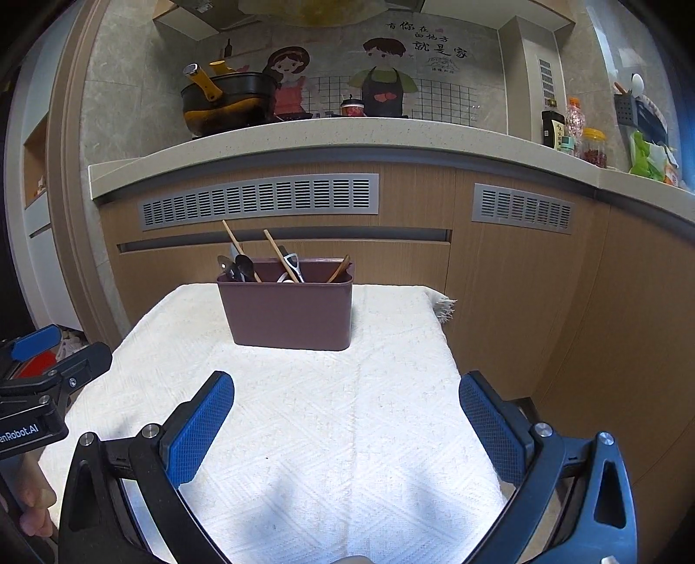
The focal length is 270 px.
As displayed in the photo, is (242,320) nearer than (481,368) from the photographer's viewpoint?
Yes

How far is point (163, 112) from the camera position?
67.3 cm

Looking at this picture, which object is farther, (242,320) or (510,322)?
(510,322)

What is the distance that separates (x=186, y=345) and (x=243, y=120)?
0.628 meters

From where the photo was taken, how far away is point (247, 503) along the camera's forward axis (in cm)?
16.9

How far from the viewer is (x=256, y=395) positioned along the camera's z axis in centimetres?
29.2

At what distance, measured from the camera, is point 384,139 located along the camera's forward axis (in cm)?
41.2

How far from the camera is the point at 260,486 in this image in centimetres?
18.7

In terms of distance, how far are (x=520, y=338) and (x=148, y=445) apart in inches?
30.32

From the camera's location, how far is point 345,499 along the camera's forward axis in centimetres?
18.1

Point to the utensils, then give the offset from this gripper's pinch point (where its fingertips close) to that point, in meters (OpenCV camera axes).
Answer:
(245,267), offset (-0.155, -0.079, 0.259)

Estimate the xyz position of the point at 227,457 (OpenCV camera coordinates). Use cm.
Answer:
(-11.8, 16.3, 21.2)

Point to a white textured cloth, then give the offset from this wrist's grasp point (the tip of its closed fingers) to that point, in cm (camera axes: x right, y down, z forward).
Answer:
(330, 434), offset (-1.7, 10.6, 11.8)

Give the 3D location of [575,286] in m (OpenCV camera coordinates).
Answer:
(0.620, -0.022, 0.524)

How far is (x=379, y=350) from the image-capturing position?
0.368 meters

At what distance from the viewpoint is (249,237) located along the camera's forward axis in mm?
544

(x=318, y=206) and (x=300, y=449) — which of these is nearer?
(x=300, y=449)

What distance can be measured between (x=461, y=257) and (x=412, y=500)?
0.470 m

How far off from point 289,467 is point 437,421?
160 millimetres
